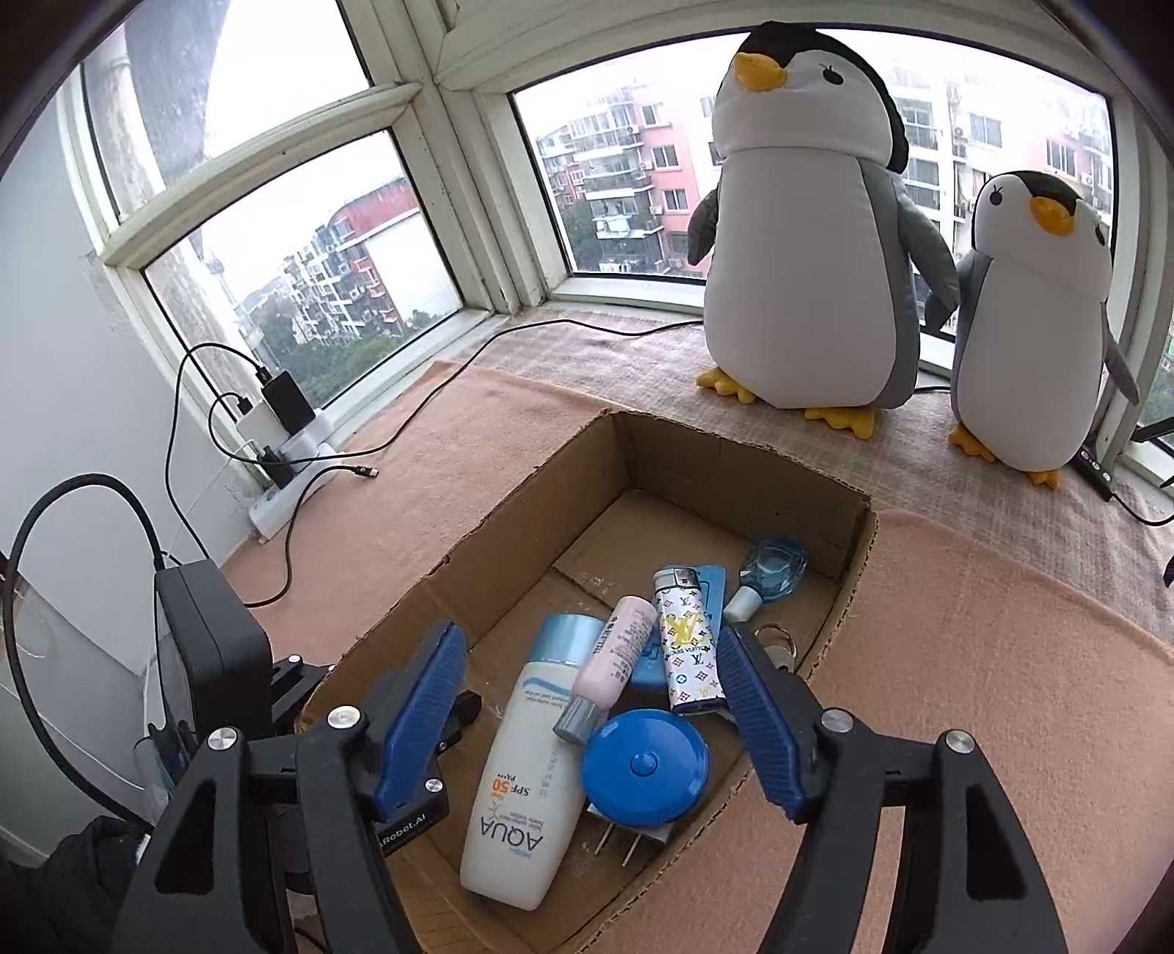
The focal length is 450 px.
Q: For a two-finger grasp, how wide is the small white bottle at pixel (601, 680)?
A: 1.9 cm.
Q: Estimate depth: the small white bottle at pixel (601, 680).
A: 18.3 cm.
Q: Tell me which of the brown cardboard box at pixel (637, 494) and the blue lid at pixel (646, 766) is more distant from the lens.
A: The brown cardboard box.
